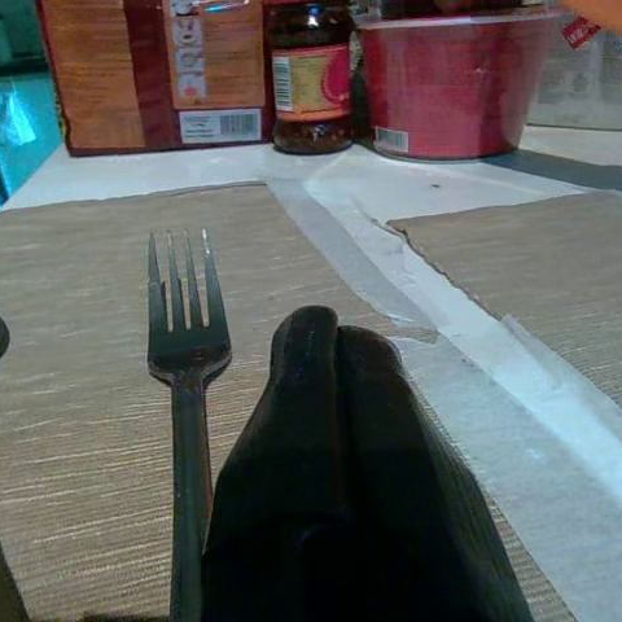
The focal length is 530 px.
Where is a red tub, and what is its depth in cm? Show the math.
Pixel: (452, 80)
Edges: (368, 94), (536, 80)
Size in pixels = √((536 - 368)² + (94 - 80)²) = 169 px
Physical size ≈ 10.8 cm
Distance from the camera = focal length × physical size / size in pixels = 530 × 10.8 / 169 = 33.9 cm
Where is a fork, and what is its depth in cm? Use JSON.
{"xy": [189, 350], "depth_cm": 15.9}
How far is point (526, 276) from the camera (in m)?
0.194
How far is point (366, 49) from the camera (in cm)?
35.0
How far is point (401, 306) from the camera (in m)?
0.181
